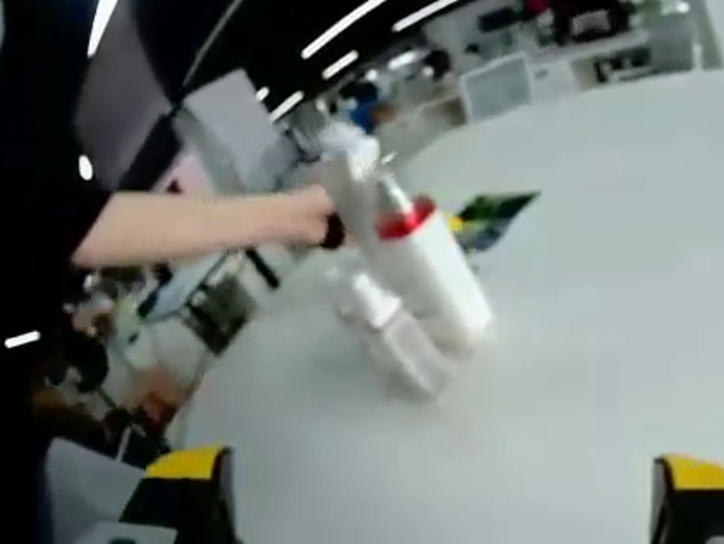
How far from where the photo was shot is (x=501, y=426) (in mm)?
211

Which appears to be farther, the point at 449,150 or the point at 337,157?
the point at 449,150

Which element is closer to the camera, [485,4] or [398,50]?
[485,4]

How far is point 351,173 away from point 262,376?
1.083 ft

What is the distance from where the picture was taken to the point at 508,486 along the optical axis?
0.568ft

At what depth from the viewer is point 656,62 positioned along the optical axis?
1292 mm

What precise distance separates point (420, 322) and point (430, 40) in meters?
5.510

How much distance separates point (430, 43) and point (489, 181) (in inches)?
202.68

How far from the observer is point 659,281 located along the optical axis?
8.32 inches

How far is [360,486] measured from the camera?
23.8cm

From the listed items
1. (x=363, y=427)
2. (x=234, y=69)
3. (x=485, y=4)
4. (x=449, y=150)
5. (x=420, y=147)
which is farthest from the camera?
(x=234, y=69)

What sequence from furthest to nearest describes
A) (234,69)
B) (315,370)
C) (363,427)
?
1. (234,69)
2. (315,370)
3. (363,427)

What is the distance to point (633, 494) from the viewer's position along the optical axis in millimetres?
120

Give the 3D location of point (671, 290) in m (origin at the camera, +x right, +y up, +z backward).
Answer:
(0.224, -0.011, -0.197)

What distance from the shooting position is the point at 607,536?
113 millimetres

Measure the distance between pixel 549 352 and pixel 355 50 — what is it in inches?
233.48

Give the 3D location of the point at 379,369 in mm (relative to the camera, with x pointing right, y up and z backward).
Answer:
(15, -92, -340)

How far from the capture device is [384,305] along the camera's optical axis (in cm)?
23.9

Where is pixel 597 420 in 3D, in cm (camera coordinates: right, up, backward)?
(13.5, -8.9, -16.8)

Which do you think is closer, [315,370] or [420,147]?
[315,370]

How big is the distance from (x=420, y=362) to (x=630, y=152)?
1.395 ft

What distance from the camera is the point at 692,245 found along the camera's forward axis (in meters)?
0.211

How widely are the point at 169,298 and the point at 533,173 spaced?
0.803m
